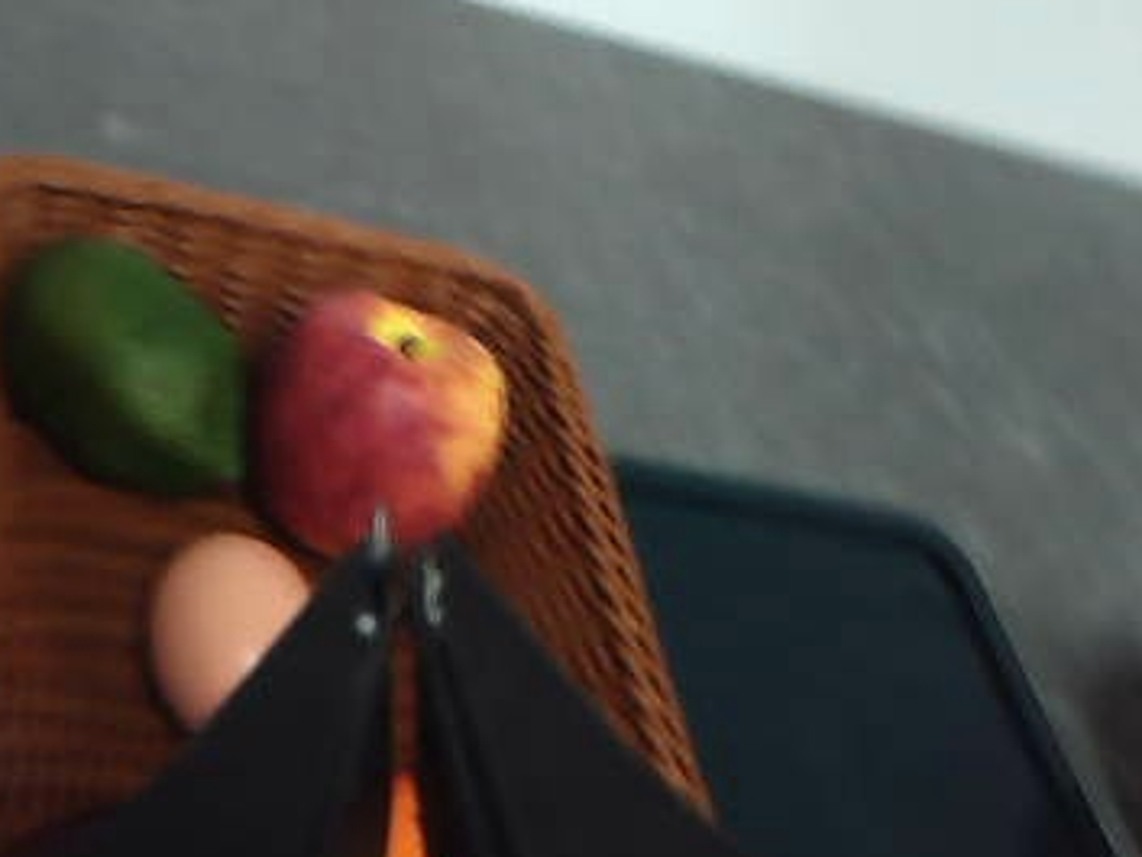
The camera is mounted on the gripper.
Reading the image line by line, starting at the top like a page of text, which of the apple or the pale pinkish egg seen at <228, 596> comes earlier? The apple.
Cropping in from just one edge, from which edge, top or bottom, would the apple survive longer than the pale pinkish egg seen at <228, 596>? Bottom.
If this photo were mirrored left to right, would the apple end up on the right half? Yes.
